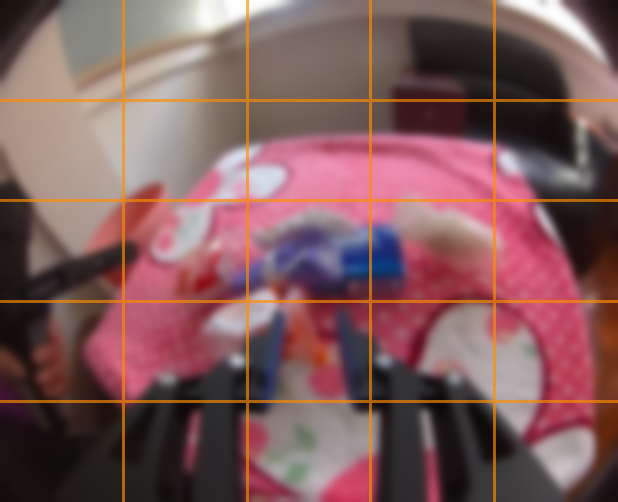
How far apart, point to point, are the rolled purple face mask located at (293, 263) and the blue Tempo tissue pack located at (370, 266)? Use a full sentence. Going straight from the rolled purple face mask located at (293, 263) to the blue Tempo tissue pack located at (370, 266) covers 0.055 meters.
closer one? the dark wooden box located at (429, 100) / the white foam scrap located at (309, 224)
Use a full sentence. Of the dark wooden box located at (429, 100) and the white foam scrap located at (309, 224), the one in front from the camera's view is the white foam scrap.
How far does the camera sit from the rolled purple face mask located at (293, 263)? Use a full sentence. Along the camera's viewing axis, the rolled purple face mask located at (293, 263) is 0.160 meters out.
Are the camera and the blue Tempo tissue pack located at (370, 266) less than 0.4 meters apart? yes
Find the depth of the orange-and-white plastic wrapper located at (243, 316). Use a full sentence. Relative to the camera, the orange-and-white plastic wrapper located at (243, 316) sits at a depth of 0.142 meters.
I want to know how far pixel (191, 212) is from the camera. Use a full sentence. From the look of it, pixel (191, 212) is 0.320 meters from the camera.
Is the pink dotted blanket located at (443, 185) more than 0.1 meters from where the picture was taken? yes
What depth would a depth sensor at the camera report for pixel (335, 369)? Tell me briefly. The depth of pixel (335, 369) is 0.146 meters.
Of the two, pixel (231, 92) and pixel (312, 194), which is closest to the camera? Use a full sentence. Of the two, pixel (231, 92) and pixel (312, 194), the one nearest the camera is pixel (312, 194).
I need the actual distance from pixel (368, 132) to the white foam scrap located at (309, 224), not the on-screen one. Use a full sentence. The white foam scrap located at (309, 224) lies at a distance from pixel (368, 132) of about 1.313 meters.
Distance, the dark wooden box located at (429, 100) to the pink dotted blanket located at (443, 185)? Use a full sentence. The dark wooden box located at (429, 100) and the pink dotted blanket located at (443, 185) sit about 0.334 meters from each other.
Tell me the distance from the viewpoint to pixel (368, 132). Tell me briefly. Pixel (368, 132) lies at roughly 1.230 meters from the camera.
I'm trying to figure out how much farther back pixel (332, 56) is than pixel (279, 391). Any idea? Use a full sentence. Relative to the camera, pixel (332, 56) is deeper than pixel (279, 391) by 0.763 meters.
